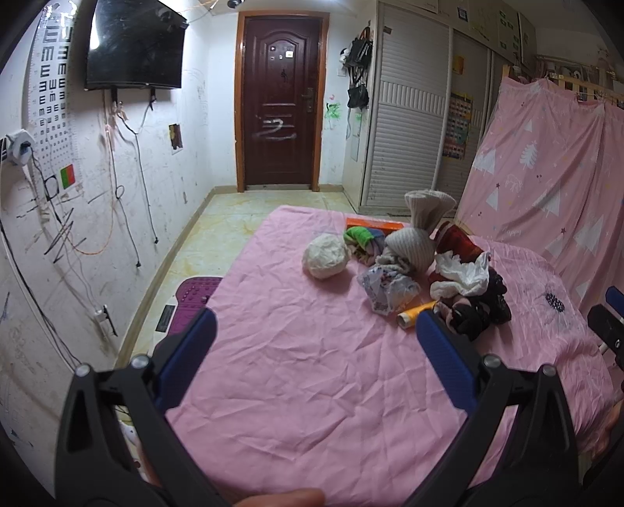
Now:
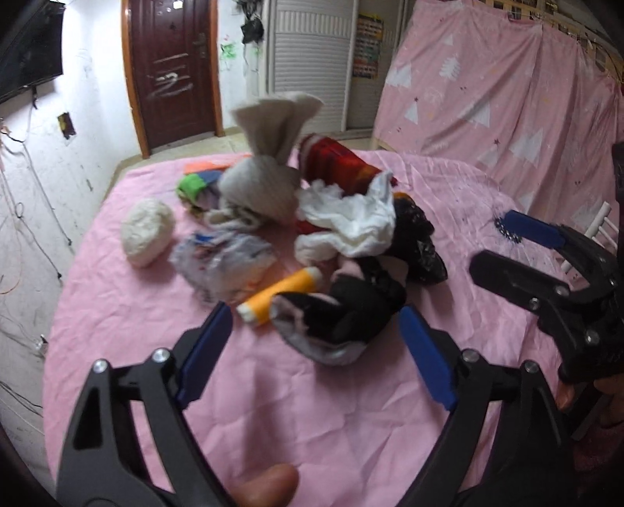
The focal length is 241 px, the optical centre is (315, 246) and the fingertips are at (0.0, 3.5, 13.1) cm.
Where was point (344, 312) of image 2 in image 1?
[463, 319]
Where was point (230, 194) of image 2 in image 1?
[397, 247]
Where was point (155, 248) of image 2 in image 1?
[338, 269]
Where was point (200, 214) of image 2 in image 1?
[362, 255]
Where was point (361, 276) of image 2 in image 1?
[470, 305]
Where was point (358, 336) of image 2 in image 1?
[469, 334]
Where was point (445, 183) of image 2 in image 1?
[515, 265]
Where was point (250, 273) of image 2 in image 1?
[406, 297]
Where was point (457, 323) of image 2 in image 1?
[513, 349]
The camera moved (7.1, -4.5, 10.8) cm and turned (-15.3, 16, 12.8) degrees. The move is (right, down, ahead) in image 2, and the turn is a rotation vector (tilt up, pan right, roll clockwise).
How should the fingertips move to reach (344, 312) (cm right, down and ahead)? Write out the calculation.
In image 1: (463, 319)
Lens distortion: too large to triangulate
Estimated depth ≈ 11.5 cm
Right of the camera = (x − centre x) × depth ÷ focal length = (344 − 315) × 11.5 ÷ 241 = 1.4 cm
Down from the camera = (y − centre y) × depth ÷ focal length = (312 − 246) × 11.5 ÷ 241 = 3.1 cm
Offset = (right, down, depth) − fingertips = (1.4, 3.1, 11.5) − (0.0, 3.5, 13.1) = (1.4, -0.4, -1.6) cm
Between the fingers? yes
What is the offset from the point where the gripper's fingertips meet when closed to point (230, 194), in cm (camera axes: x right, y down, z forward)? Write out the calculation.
In image 1: (397, 247)
Lens distortion: too large to triangulate
Estimated depth ≈ 16.3 cm
Right of the camera ≈ -6.1 cm
Down from the camera ≈ -3.7 cm
Offset = (right, down, depth) − fingertips = (-6.1, -3.7, 16.3) − (0.0, 3.5, 13.1) = (-6.1, -7.2, 3.2) cm
Between the fingers? no
